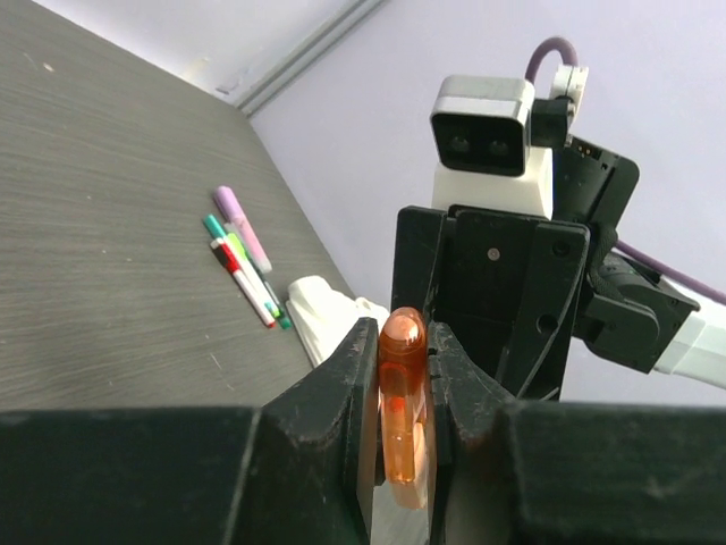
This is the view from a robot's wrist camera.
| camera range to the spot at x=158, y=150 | 568 mm |
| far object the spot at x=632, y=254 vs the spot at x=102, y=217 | the spot at x=102, y=217 |
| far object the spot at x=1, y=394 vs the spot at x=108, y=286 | the spot at x=108, y=286 |
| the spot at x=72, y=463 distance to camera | 34 mm |
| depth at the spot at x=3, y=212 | 354 mm |
